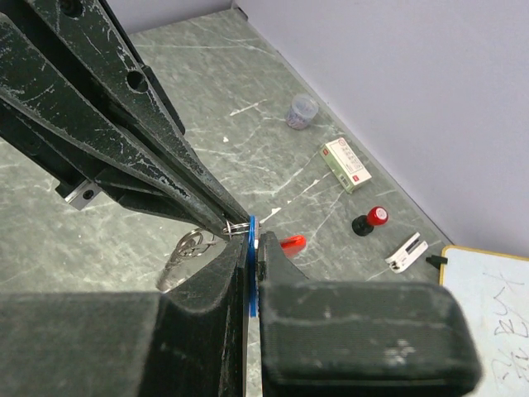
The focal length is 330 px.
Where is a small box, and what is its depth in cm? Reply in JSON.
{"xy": [345, 165], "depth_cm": 68.2}
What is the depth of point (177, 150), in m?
0.140
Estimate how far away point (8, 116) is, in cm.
13.0
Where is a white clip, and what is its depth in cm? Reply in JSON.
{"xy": [412, 248], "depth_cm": 66.0}
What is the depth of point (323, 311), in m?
0.034
